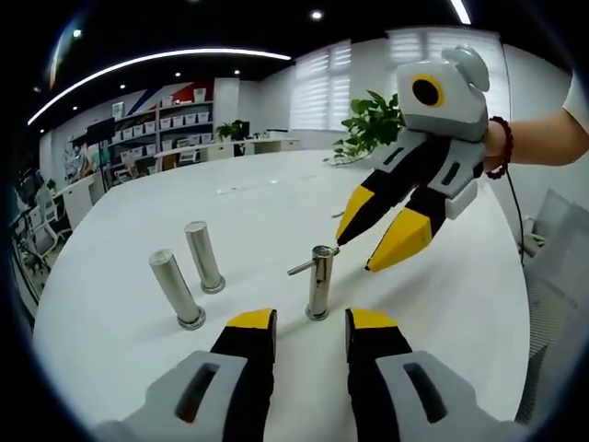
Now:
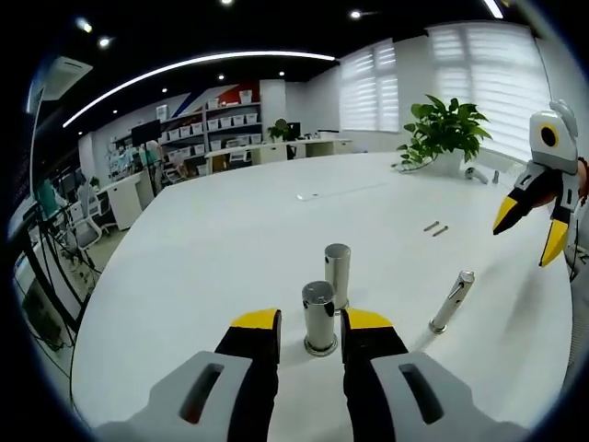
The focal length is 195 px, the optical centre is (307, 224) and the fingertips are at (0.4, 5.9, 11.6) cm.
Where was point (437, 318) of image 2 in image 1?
[310, 302]
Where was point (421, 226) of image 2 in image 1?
[332, 214]
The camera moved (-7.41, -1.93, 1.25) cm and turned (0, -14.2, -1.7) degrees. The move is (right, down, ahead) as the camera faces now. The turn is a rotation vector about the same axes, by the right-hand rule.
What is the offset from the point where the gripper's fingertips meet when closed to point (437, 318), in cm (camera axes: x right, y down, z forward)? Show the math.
Match in image 1: (310, 302)
Lens distortion: too large to triangulate
Estimated depth ≈ 12.3 cm
Right of the camera ≈ 10.9 cm
Down from the camera ≈ 7.9 cm
From the fingertips = (right, down, depth) - fingertips = (10.9, 7.9, 12.3) - (0.4, 5.9, 11.6) = (10.5, 2.0, 0.7) cm
Would closing now pinch that exact spot? no
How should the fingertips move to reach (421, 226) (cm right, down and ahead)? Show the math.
Match in image 1: (332, 214)
Lens distortion: too large to triangulate
Estimated depth ≈ 29.3 cm
Right of the camera ≈ 19.5 cm
Down from the camera ≈ 0.5 cm
From the fingertips = (right, down, depth) - fingertips = (19.5, 0.5, 29.3) - (0.4, 5.9, 11.6) = (19.1, -5.4, 17.7) cm
Would closing now pinch that exact spot? no
